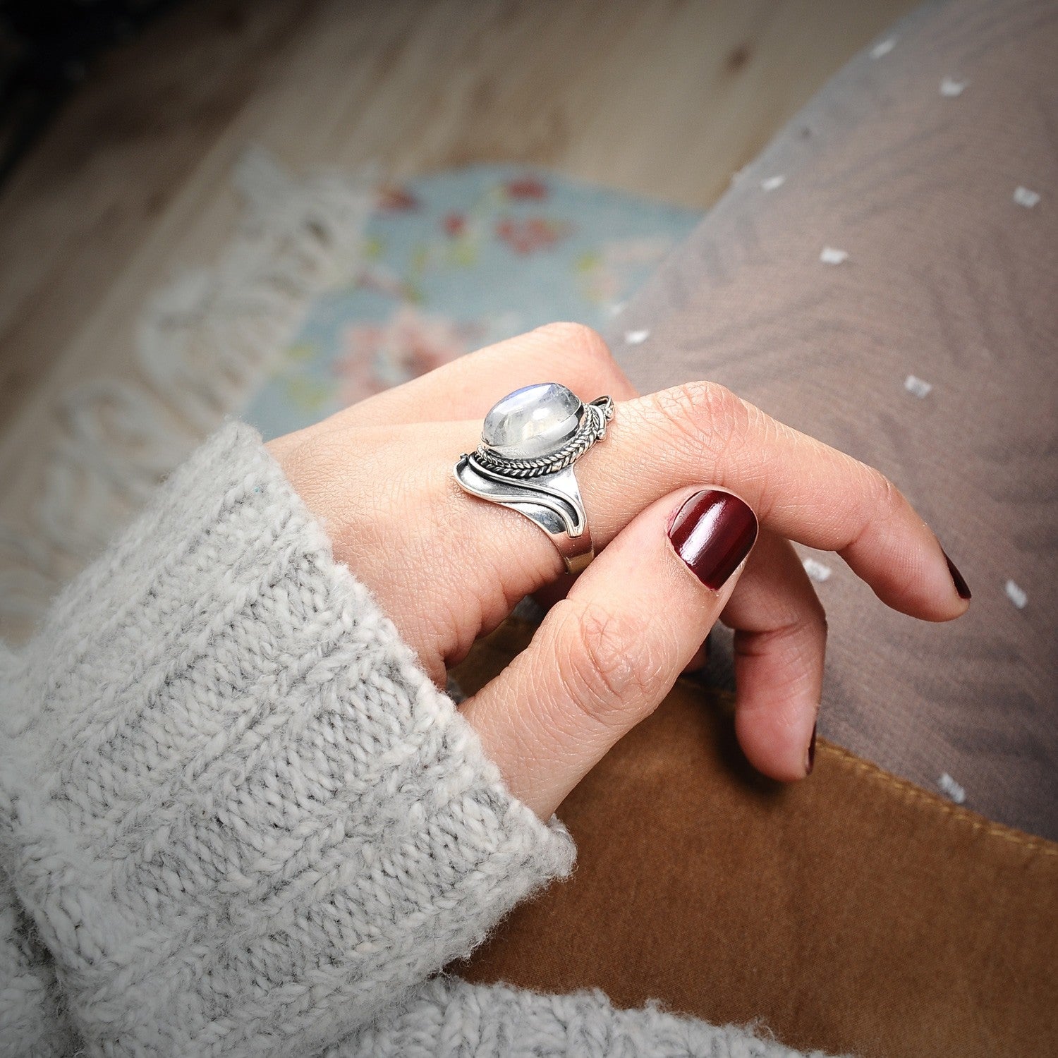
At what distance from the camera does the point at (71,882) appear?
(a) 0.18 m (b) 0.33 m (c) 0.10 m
a
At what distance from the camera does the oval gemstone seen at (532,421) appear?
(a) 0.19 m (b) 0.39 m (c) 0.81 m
a
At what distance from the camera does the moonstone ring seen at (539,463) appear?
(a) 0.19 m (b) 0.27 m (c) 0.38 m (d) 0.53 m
a
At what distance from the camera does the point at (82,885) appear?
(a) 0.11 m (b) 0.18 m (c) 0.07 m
b
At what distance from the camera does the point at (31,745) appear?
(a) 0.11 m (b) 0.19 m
b
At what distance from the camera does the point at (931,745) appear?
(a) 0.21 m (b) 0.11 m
a
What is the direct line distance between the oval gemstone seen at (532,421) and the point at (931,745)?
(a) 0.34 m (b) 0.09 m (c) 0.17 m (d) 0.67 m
b
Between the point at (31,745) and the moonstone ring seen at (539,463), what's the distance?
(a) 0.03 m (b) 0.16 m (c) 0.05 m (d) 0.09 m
d
